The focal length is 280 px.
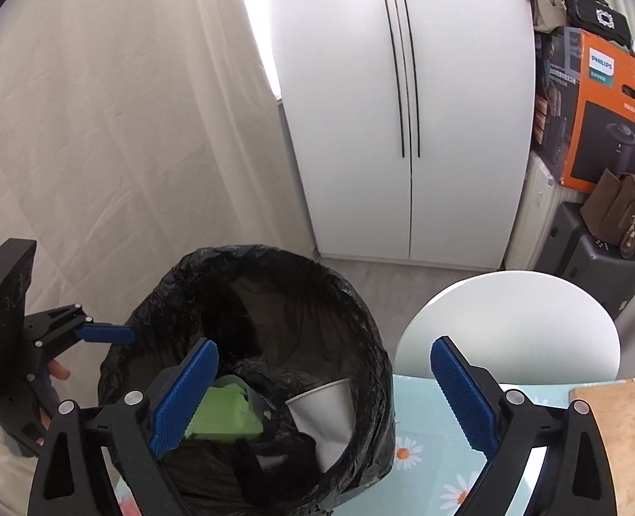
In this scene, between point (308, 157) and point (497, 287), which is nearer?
point (497, 287)

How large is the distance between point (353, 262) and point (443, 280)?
0.50 meters

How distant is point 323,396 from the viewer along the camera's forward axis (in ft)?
0.77

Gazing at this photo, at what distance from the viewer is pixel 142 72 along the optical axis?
1.370ft

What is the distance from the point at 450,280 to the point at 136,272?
1.33 meters

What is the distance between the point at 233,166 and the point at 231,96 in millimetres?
232

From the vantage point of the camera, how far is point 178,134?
1.859 feet

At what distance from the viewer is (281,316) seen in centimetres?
29.4

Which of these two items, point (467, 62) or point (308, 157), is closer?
point (467, 62)

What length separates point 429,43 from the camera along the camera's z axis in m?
0.65

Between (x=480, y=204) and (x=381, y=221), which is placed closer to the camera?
(x=480, y=204)

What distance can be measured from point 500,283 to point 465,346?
0.10 meters

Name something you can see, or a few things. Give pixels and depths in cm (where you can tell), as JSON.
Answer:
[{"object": "green fragment", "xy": [228, 414]}, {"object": "wooden cutting board", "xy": [611, 436]}, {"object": "white fridge", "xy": [411, 124], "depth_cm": 90.0}, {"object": "white round seat", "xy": [509, 320], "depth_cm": 30.6}, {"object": "daisy-print tablecloth", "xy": [411, 480], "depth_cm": 21.4}]

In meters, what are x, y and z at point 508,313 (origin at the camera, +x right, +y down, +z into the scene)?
(0.265, 0.076, 0.308)

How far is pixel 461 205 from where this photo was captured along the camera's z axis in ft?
3.46

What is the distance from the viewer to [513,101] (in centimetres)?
67.1

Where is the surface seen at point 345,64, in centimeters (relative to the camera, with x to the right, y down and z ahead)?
(10.0, -69.9, 81.0)

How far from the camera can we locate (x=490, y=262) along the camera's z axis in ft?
3.91
